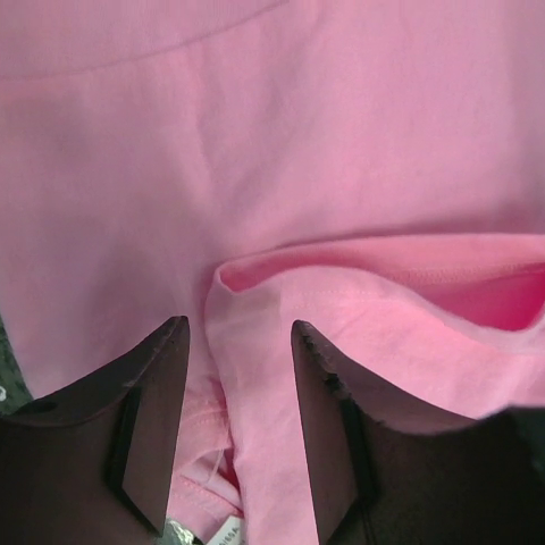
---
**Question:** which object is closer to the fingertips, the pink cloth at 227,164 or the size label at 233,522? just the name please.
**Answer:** The pink cloth.

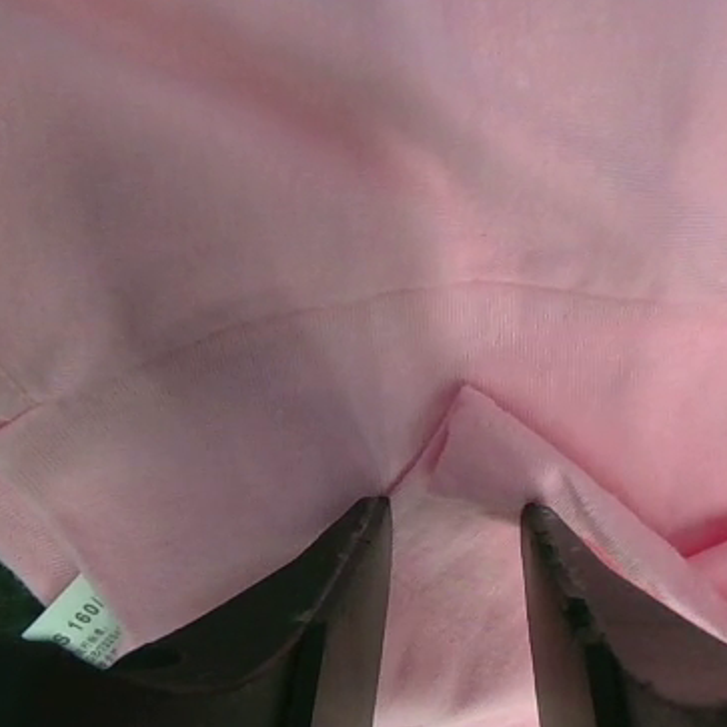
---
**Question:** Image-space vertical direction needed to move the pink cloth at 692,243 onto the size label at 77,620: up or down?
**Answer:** Down.

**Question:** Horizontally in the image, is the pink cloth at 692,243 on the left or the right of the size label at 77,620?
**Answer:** Right.

